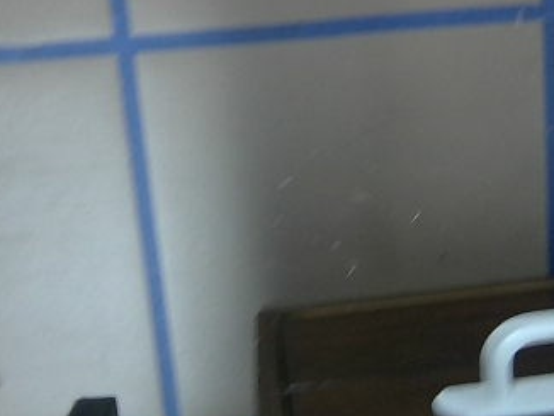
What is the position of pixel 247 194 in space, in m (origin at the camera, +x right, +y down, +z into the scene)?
(-0.017, -0.008, 0.463)

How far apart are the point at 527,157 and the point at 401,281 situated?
0.104 meters

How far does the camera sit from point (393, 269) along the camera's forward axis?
1.551 feet

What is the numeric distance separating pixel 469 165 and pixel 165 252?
0.607 ft

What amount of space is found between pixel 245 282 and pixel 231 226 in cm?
3.5

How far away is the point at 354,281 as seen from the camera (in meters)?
0.474

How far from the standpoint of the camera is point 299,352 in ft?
1.334

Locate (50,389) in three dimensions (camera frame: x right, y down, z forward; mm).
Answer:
(-137, 110, 483)

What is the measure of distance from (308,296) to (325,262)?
23 millimetres

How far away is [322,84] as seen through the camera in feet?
1.481

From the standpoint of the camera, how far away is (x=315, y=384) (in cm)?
36.5

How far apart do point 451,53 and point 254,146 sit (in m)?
0.124

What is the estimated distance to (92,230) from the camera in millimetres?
465

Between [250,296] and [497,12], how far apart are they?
21.7 cm

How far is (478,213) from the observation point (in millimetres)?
467

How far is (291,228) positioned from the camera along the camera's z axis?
0.467 m

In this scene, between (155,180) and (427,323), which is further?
(155,180)

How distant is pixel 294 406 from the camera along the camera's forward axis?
0.347m

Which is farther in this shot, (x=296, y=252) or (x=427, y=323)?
(x=296, y=252)

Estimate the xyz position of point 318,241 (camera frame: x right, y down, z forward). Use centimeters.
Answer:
(2.5, 2.0, 46.9)
